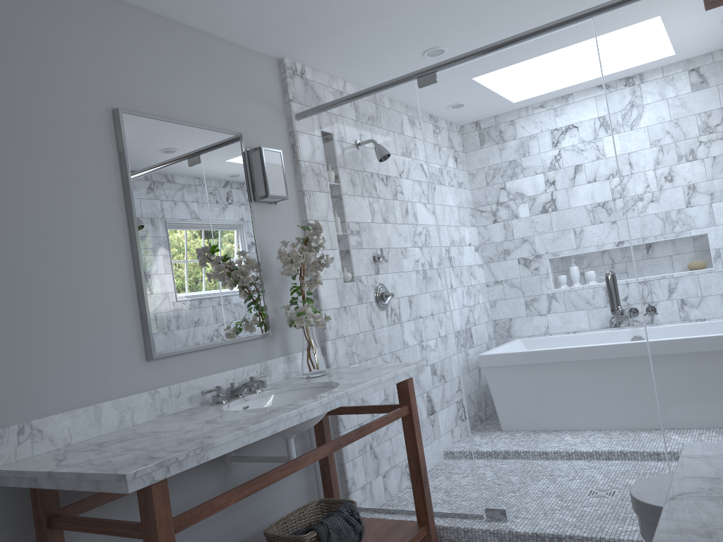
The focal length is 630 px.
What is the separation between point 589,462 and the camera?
4.91 meters

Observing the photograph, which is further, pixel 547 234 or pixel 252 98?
pixel 547 234

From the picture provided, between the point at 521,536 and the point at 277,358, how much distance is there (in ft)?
4.40

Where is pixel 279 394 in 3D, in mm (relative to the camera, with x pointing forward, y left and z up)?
(2712, 353, -537)

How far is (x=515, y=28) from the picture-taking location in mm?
3446

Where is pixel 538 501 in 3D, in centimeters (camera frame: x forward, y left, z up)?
(456, -129, -168)

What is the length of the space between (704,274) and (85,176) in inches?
223

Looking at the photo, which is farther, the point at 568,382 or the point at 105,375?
the point at 568,382

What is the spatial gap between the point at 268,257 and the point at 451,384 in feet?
11.7

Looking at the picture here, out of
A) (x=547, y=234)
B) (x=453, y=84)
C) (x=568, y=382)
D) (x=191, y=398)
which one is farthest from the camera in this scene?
(x=453, y=84)

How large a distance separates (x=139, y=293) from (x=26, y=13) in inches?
41.5

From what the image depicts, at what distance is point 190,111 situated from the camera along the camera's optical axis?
9.08 ft

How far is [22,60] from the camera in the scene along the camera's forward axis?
2136 mm

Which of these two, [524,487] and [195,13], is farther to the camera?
[524,487]

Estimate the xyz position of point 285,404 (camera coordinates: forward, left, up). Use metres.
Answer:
(2.22, 0.27, -0.48)

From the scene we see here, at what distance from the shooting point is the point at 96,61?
7.84ft

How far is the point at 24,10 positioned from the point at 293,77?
148cm

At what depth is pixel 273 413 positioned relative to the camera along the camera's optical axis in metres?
2.08

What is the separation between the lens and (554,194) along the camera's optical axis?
22.8ft

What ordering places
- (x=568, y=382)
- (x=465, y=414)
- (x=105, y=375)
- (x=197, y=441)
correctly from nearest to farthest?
(x=197, y=441)
(x=105, y=375)
(x=568, y=382)
(x=465, y=414)

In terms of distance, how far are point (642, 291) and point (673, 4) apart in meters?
2.89

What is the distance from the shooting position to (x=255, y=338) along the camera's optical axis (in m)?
2.86

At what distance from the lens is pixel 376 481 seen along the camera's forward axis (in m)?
5.65
